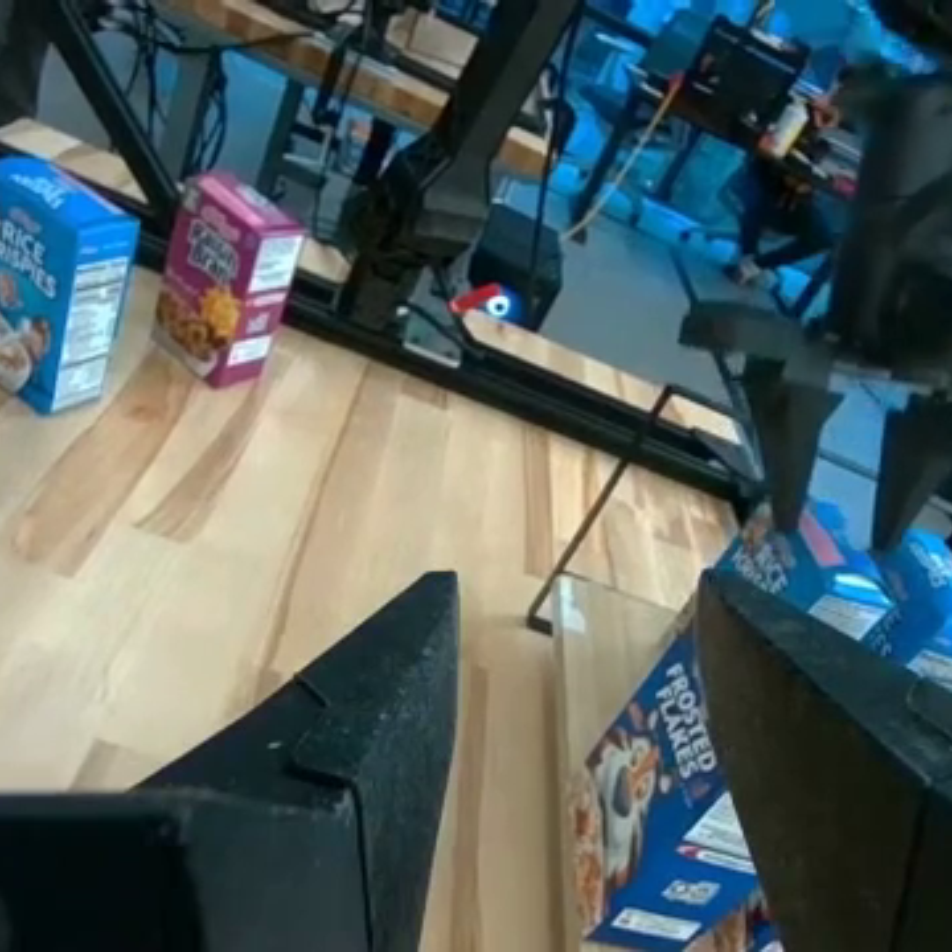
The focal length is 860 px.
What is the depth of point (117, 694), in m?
0.38
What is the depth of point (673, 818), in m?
0.29
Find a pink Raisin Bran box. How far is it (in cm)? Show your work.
Position in the image: (236, 247)
Edge pixels: (198, 373), (252, 187)
Size in the image = √((252 − 198)² + (373 − 187)²) = 194 px
Physical size ≈ 12.8 cm
Distance from the camera = focal length × physical size / size in the image = 860 × 12.8 / 194 = 56.7 cm
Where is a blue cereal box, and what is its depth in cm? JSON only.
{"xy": [940, 638], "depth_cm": 40.8}
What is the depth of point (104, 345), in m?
0.50
